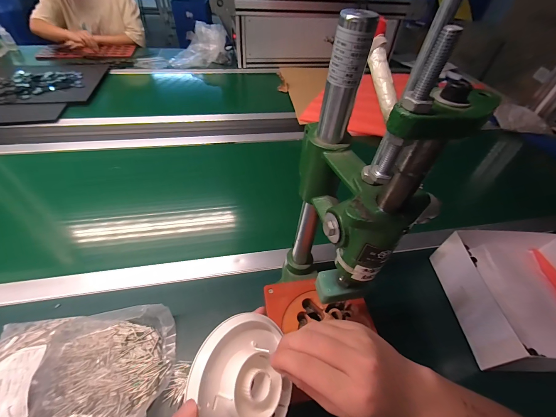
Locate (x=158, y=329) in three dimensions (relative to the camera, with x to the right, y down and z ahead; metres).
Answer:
(-0.187, 0.189, 0.397)

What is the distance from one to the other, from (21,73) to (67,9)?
53.0 centimetres

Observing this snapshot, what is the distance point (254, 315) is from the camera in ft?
0.920

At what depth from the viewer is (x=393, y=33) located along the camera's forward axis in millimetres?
1260

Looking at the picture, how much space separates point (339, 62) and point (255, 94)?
1207 mm

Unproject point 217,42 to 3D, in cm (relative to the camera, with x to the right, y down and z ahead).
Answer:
(-29.0, -79.8, 122.2)

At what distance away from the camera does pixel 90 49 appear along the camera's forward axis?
1168 mm

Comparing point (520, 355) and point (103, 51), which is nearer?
point (520, 355)

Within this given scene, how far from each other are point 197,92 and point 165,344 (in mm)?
1063

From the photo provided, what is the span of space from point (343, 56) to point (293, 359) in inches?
10.01

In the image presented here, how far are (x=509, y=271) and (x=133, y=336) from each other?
0.661m

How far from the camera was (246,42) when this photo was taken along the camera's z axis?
1143mm

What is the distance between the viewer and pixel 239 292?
53.7cm

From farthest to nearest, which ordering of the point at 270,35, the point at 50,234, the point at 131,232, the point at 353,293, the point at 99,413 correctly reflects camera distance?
1. the point at 270,35
2. the point at 50,234
3. the point at 131,232
4. the point at 99,413
5. the point at 353,293

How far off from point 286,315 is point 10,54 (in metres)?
1.826

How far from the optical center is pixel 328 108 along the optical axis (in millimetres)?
239

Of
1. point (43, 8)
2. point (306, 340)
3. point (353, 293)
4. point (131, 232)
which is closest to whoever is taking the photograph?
point (306, 340)

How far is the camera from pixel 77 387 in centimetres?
33.4

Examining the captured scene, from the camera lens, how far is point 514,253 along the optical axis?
1.616ft

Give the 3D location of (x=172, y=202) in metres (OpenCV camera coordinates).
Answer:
(-0.529, -0.028, 1.269)

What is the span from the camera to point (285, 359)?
22.3 centimetres

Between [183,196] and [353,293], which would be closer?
[353,293]

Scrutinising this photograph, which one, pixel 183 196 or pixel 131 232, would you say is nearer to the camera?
pixel 131 232
